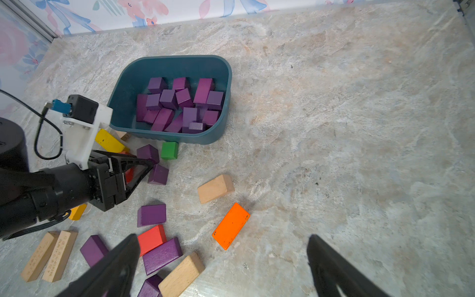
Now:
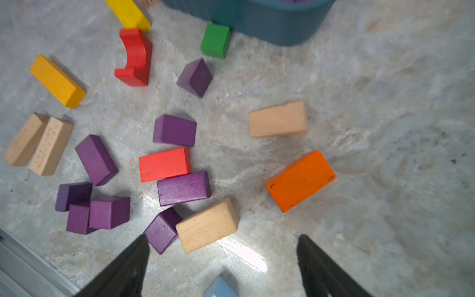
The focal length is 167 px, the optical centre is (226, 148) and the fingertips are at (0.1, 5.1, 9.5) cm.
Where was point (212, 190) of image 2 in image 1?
[183, 250]
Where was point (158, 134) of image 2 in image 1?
[140, 220]
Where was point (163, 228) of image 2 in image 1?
[149, 291]
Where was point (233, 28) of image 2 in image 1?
[178, 141]
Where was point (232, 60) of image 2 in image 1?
[181, 158]
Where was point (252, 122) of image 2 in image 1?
[200, 194]
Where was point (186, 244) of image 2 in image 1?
out of view
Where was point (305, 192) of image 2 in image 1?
[234, 231]
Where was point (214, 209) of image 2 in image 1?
[182, 263]
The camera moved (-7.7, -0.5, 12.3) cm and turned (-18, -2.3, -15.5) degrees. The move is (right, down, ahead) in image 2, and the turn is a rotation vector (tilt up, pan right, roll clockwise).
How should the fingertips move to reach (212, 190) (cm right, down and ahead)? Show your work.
In image 1: (183, 250)
Lens distortion: small
Without the rotation = (183, 250) rotated by (18, 2.3, 15.5) degrees = (179, 176)
Parallax in x = 179 − 212 = -33 px
Pixels from centre = 179 − 226 = -47 px
Depth = (focal length × move right − pixels from centre × move ahead) ÷ parallax = (167 × (-7.7) − (-47) × 12.3) ÷ (-33) = (-1285.9 − (-578.1)) ÷ (-33) = -707.8 ÷ (-33) = 21.4 cm
Right of the camera ≈ -1.9 cm
Down from the camera ≈ 5.0 cm
Offset = (right, down, depth) − fingertips = (-1.9, 5.0, 21.4) − (0.1, 5.1, 9.5) = (-2.0, -0.1, 11.9) cm
Between the fingers? no
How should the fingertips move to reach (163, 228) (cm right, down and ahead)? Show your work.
In image 1: (149, 291)
Lens distortion: small, but non-square pixels can throw off triangulation
Depth by eye ≈ 19.2 cm
Right of the camera ≈ -7.3 cm
Down from the camera ≈ 8.6 cm
Offset = (right, down, depth) − fingertips = (-7.3, 8.6, 19.2) − (0.1, 5.1, 9.5) = (-7.4, 3.5, 9.7) cm
Between the fingers? no
